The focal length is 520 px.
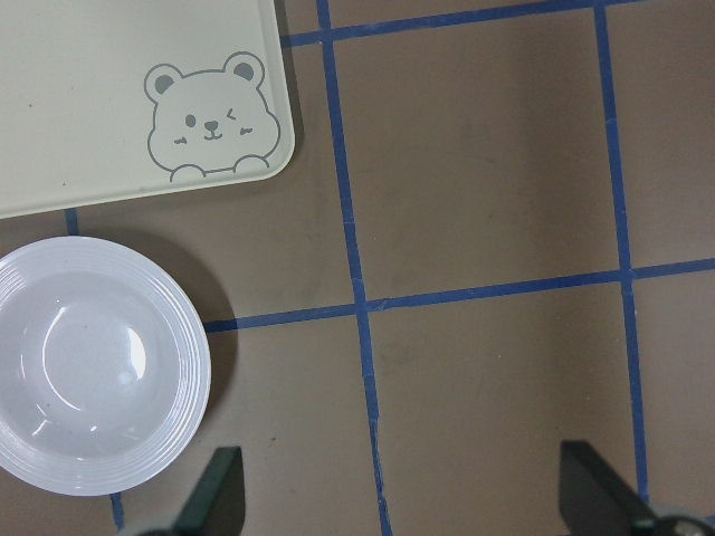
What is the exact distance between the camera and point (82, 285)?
0.447m

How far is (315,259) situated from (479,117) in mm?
190

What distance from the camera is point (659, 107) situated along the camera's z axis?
0.452m

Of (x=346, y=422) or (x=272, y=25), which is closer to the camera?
(x=272, y=25)

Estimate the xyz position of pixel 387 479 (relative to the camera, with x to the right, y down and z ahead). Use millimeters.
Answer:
(25, 196, 482)

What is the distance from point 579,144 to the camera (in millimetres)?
455

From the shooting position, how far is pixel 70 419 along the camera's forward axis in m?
0.467

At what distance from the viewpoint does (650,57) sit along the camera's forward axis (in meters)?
0.448

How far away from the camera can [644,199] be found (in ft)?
1.503

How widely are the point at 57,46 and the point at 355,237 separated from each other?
30.6cm

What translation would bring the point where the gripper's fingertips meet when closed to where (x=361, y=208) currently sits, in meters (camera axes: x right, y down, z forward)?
(-0.010, -0.111, 0.300)

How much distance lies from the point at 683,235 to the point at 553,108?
16.2 cm

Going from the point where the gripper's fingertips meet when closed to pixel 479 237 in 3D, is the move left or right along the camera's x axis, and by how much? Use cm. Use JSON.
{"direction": "right", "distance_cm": 9.5}

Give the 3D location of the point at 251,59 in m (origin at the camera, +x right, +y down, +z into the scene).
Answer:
(-0.093, -0.180, 0.448)

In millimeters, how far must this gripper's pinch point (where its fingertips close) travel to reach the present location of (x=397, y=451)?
339

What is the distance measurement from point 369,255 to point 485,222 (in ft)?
0.351

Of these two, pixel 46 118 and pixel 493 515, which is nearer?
pixel 46 118

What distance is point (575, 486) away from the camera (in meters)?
0.136

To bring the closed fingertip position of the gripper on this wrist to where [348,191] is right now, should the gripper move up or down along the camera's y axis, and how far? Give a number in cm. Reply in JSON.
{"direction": "up", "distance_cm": 12.5}

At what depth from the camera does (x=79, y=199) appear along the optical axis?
45.9 centimetres

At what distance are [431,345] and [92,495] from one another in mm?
327

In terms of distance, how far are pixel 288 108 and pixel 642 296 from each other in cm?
35.6

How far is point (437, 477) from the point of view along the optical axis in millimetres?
481

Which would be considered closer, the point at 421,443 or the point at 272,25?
the point at 272,25

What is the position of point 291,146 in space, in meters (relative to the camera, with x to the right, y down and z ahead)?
(-0.060, -0.105, 0.452)
